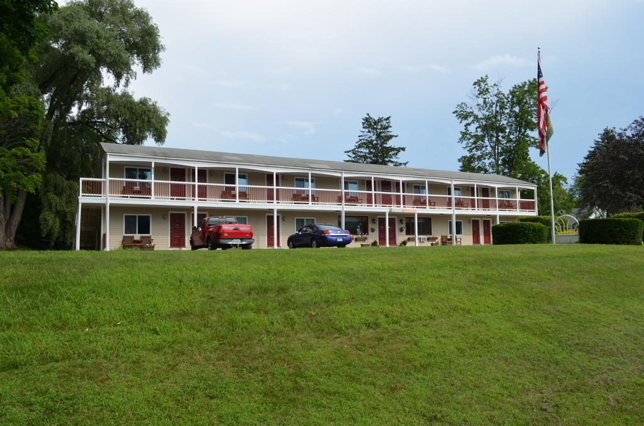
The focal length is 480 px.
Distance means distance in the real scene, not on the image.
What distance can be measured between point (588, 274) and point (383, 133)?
53186 millimetres

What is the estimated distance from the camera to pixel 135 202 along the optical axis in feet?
78.7

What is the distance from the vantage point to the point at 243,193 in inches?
1091

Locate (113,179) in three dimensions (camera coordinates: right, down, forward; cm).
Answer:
(-1021, -165, 2356)

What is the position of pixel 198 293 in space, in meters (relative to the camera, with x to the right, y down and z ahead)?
(-2.30, 1.50, 8.95)

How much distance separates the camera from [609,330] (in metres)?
9.16

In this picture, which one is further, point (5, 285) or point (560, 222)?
point (560, 222)

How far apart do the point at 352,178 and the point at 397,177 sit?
3.14 meters

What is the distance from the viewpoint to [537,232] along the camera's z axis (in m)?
22.7

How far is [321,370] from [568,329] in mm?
5219

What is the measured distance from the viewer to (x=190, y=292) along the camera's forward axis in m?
9.01

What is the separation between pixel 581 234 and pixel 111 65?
96.8ft

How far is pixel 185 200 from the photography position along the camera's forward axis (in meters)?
25.4

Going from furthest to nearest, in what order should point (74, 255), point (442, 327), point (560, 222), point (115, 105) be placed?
point (560, 222) > point (115, 105) > point (74, 255) > point (442, 327)

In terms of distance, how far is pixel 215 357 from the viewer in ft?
21.7

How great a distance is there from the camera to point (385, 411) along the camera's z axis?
18.8 ft

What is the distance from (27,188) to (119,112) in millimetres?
16150

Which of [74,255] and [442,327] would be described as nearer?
[442,327]

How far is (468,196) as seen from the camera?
38562 mm

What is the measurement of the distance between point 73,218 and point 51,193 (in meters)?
1.88

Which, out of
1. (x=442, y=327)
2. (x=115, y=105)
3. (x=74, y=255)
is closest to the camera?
(x=442, y=327)

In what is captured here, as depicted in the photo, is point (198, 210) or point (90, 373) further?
point (198, 210)

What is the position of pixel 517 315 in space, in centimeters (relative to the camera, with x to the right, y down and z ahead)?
(382, 200, 938)
